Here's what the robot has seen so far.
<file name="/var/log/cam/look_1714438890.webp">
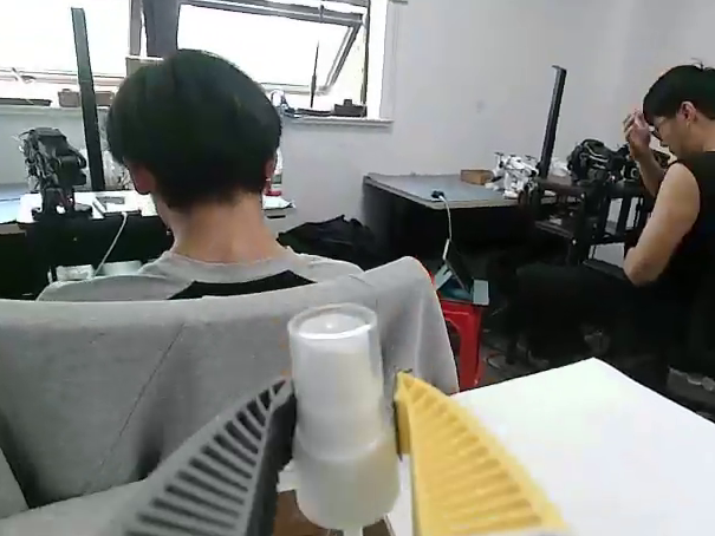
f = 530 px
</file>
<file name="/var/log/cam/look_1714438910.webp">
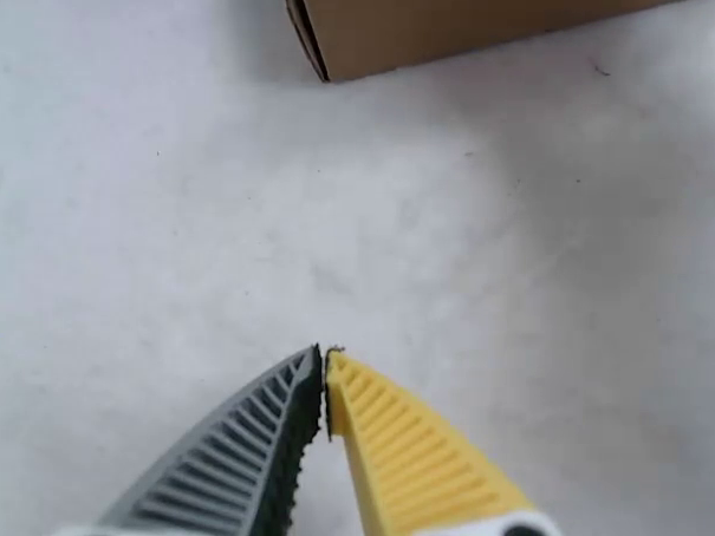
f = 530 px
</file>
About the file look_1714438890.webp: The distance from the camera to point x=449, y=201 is 7 ft.
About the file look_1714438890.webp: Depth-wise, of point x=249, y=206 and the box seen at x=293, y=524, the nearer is the box seen at x=293, y=524.
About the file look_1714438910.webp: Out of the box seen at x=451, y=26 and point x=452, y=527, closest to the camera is point x=452, y=527.
